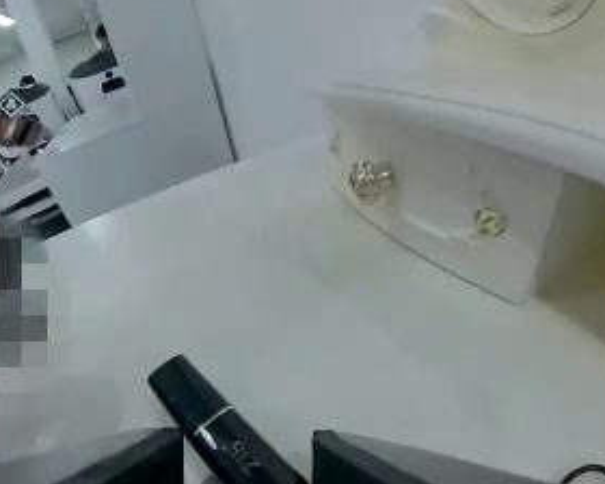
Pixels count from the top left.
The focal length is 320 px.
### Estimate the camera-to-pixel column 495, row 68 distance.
8.0 inches

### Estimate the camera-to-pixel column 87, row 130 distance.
37.9 inches

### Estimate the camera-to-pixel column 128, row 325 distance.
6.8 inches

